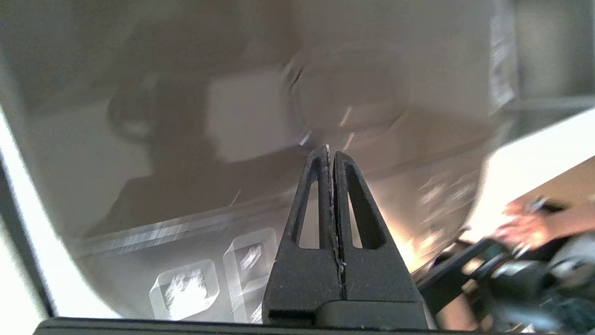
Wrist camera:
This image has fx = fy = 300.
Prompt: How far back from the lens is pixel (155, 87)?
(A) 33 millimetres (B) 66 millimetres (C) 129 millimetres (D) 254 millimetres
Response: (C)

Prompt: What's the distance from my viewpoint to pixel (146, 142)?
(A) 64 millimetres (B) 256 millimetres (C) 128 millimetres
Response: (C)

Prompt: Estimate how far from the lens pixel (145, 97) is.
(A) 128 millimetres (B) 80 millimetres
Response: (A)

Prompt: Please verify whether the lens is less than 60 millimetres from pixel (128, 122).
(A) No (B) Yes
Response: (A)

